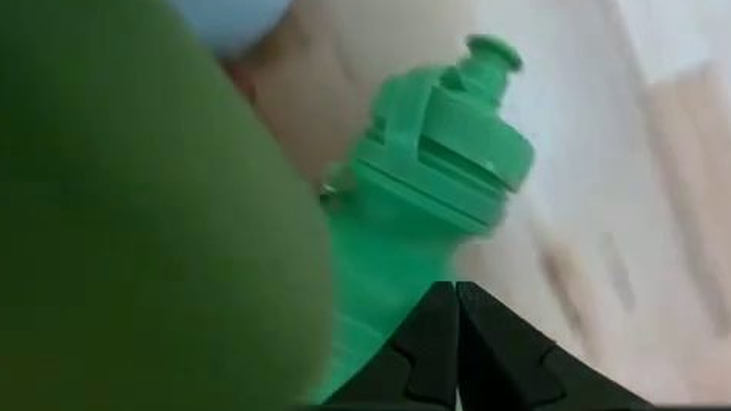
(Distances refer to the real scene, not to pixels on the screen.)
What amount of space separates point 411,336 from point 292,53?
134 mm

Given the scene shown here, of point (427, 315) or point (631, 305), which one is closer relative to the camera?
point (427, 315)

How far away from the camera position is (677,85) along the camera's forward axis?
165 mm

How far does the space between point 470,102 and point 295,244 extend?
0.210ft

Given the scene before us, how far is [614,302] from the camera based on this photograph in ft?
0.557

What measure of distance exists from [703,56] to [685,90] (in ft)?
0.043

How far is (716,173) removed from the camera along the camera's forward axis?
16.4 centimetres

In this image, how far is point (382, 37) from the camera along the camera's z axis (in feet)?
0.585

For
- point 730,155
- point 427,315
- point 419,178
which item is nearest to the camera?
point 427,315

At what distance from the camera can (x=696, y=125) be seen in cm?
16.4

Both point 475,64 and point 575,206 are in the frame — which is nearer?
point 475,64

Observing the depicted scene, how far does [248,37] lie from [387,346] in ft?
0.444

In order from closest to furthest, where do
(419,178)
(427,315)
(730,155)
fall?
(427,315), (419,178), (730,155)

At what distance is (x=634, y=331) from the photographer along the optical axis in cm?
16.9

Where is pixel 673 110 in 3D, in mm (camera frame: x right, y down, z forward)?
(106, -33, 165)

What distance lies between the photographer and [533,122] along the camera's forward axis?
172mm

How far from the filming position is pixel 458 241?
0.440 ft

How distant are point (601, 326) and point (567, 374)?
0.409 ft

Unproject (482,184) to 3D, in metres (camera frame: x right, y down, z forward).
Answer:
(0.031, -0.005, 0.129)

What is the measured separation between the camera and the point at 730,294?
16.4 centimetres

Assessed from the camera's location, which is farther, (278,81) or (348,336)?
(278,81)

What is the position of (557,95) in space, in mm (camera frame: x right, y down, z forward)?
(67, -38, 171)

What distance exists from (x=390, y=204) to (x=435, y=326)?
0.056 meters
